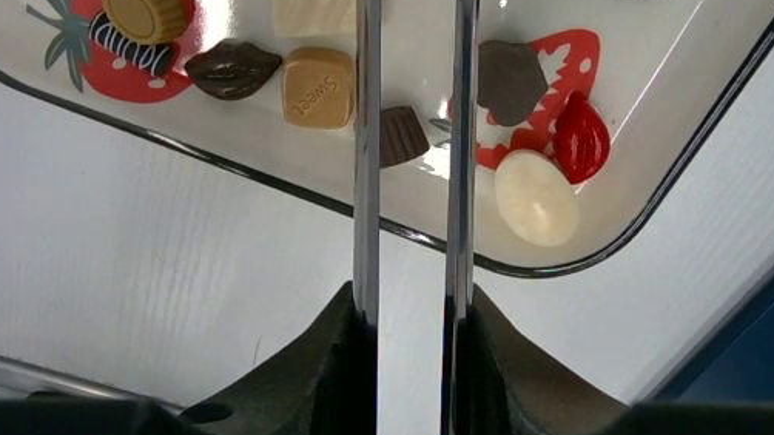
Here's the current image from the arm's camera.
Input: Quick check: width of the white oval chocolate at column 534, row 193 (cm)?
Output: 2.7cm, roughly.
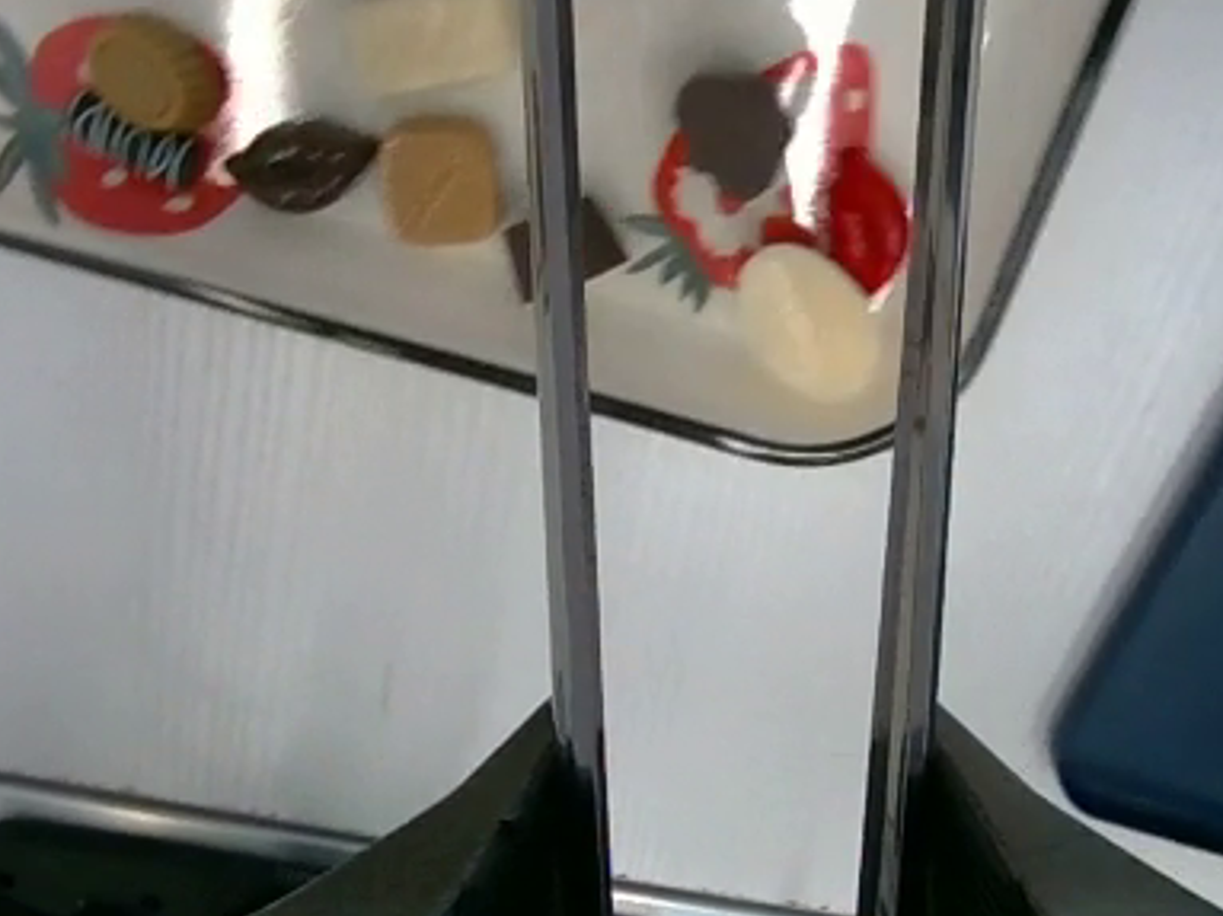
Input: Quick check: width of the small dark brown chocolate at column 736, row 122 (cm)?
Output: 2.2cm, roughly.
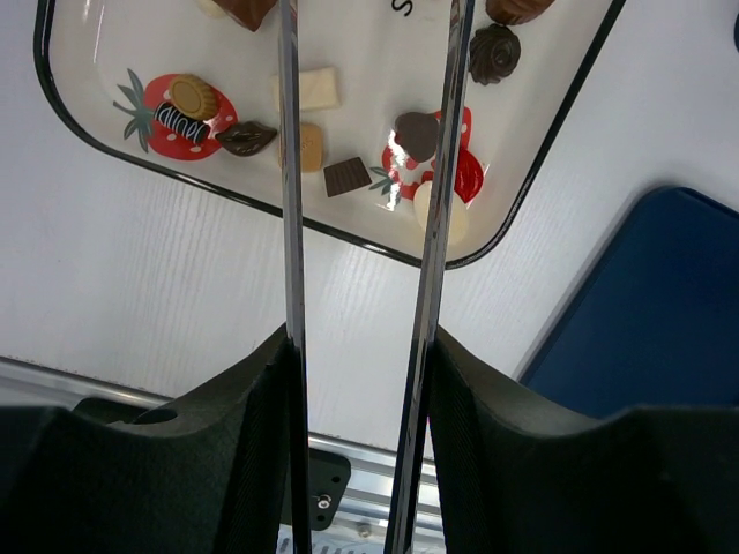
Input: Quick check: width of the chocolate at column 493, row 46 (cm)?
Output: 2.6cm, roughly.
